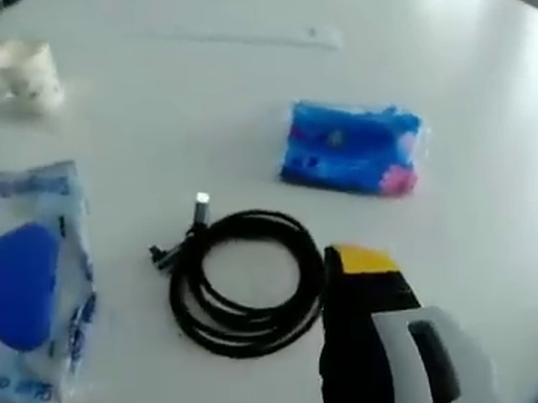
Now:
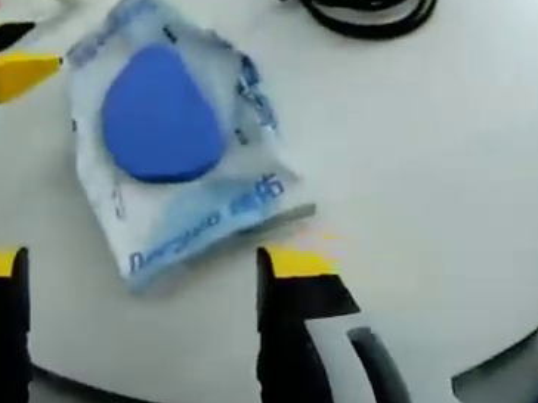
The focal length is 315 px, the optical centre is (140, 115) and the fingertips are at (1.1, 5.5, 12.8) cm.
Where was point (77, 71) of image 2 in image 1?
out of view
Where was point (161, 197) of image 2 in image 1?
out of view
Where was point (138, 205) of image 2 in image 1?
out of view
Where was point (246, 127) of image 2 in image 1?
[57, 344]
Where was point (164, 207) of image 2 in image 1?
out of view
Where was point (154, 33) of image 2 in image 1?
[53, 215]
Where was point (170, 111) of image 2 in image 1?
[23, 292]
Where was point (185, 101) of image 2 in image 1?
[36, 293]
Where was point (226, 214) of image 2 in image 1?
[12, 386]
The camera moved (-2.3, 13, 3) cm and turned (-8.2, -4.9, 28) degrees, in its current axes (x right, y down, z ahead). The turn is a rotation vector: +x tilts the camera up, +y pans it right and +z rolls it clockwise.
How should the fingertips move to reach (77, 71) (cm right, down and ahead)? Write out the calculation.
Match in image 1: out of view, so can't triangulate
Depth by eye ≈ 26.2 cm
Right of the camera ≈ -5.4 cm
Down from the camera ≈ -3.7 cm
Offset = (right, down, depth) − fingertips = (-5.4, -3.7, 26.2) − (1.1, 5.5, 12.8) = (-6.5, -9.2, 13.4) cm
Is that point where the fingertips would close? no
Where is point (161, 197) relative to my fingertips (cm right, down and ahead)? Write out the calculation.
Match in image 1: out of view, so can't triangulate
Depth by eye ≈ 17.0 cm
Right of the camera = (x − centre x) × depth / focal length = (161 − 140) × 17.0 / 315 = 1.1 cm
Down from the camera = (y − centre y) × depth / focal length = (197 − 115) × 17.0 / 315 = 4.4 cm
Offset = (right, down, depth) − fingertips = (1.1, 4.4, 17.0) − (1.1, 5.5, 12.8) = (0.0, -1.1, 4.2) cm
Is that point where the fingertips would close? no
